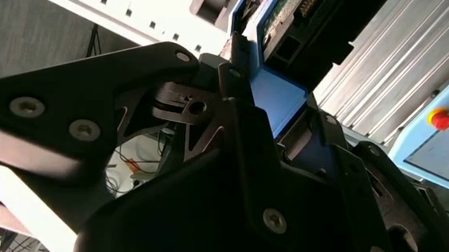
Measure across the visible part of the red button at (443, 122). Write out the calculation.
Actual size ≈ 3.0 cm
Endpoints: (435, 114), (448, 127)
Apparent size = √((448 - 435)² + (127 - 114)²) = 18 px
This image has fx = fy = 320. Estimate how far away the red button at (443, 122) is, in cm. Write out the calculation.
Distance = focal length · actual size / apparent size = 320 · 3.0 / 18 = 53.3 cm
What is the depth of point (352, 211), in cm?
8.0
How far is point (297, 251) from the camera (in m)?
0.07
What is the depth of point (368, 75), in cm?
53.1
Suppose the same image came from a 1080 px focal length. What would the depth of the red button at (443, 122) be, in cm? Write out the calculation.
Distance = focal length · actual size / apparent size = 1080 · 3.0 / 18 = 180.0 cm
